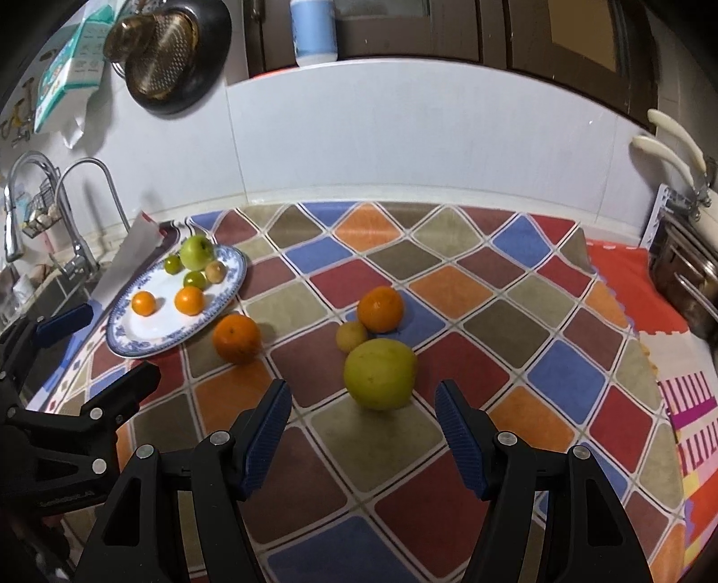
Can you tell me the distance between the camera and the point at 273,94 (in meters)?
0.281

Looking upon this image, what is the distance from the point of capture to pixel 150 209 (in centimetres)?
42.1

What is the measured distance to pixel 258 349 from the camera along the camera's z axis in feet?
0.725

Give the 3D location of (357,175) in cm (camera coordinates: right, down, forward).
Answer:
(-0.8, -18.9, 36.0)

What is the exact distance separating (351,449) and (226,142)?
0.436 metres

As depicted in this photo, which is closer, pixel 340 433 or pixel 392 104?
pixel 340 433

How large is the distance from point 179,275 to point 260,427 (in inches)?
13.87

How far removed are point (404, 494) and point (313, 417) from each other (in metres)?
0.083

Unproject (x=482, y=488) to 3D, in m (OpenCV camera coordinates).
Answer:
(0.033, 0.050, 0.060)

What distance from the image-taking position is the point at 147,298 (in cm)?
26.5

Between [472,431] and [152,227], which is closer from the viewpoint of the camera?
[472,431]

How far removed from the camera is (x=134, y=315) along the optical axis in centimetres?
27.3

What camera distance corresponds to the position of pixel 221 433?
0.073 metres

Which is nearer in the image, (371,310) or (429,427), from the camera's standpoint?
(429,427)

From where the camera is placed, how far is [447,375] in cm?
20.4

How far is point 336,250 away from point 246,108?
258 millimetres

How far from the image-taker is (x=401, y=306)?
224 mm

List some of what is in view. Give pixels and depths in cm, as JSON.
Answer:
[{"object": "yellow-green pomelo-ish fruit", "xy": [379, 375], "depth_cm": 16.2}, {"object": "small tan fruit", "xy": [351, 337], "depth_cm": 21.5}, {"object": "cloth", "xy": [449, 278], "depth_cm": 29.3}]
